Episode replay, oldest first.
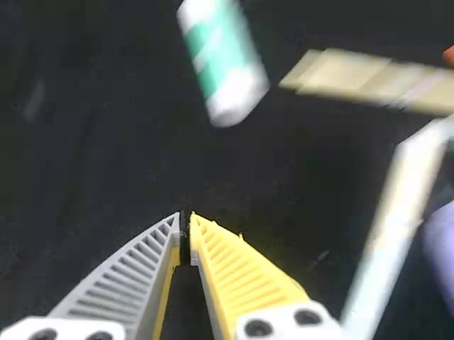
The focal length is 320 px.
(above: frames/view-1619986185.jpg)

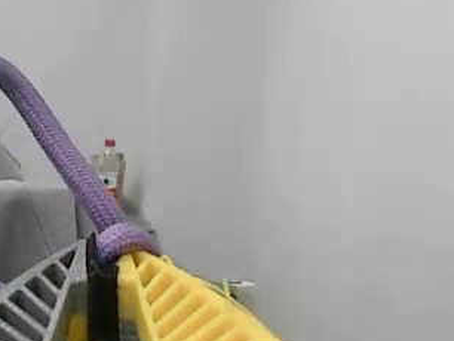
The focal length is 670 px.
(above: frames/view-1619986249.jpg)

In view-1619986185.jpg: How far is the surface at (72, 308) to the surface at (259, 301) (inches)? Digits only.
1.9
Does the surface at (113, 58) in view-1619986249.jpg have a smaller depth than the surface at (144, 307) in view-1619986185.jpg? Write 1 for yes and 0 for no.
0
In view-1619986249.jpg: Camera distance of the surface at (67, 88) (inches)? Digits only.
76.1
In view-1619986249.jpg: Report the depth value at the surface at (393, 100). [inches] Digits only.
45.9
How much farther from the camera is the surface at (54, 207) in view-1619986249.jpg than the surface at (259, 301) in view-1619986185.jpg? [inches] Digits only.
24.5
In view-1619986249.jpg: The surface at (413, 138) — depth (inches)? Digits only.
44.2
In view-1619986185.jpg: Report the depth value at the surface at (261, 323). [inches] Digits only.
2.9
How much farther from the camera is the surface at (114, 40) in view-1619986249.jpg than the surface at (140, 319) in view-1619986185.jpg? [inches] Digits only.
73.8
